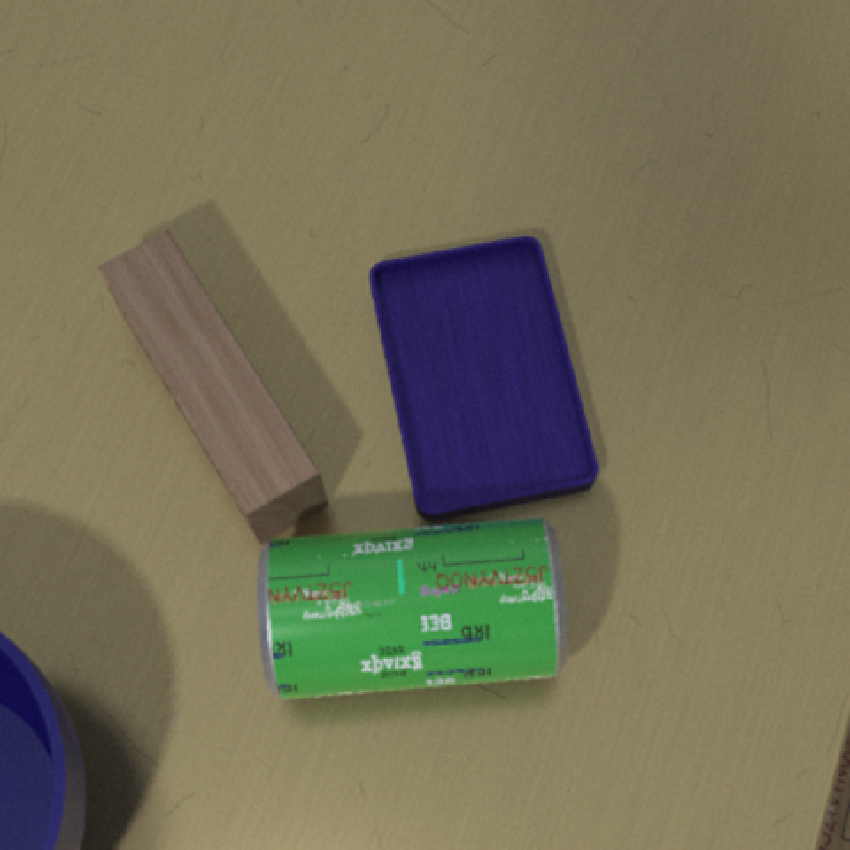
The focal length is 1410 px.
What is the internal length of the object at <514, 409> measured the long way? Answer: 12.4 cm
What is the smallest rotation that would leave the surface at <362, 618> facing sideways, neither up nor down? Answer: 71 degrees
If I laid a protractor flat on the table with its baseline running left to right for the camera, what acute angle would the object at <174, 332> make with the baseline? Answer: 58 degrees
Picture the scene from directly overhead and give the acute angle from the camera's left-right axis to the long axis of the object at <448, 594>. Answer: 4 degrees
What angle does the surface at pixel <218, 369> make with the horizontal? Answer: 0 degrees
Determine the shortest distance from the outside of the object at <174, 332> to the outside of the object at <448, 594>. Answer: 1.2 cm
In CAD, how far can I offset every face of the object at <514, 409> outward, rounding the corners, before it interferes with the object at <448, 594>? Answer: 1.9 cm
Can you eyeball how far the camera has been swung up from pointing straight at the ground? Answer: 21 degrees
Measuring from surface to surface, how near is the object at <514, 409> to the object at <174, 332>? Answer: 3.8 cm
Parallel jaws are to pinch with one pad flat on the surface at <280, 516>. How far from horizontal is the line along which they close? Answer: 0 degrees
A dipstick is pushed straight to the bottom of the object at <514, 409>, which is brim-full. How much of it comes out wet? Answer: 0.9 cm
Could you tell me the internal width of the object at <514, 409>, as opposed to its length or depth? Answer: 7.9 cm
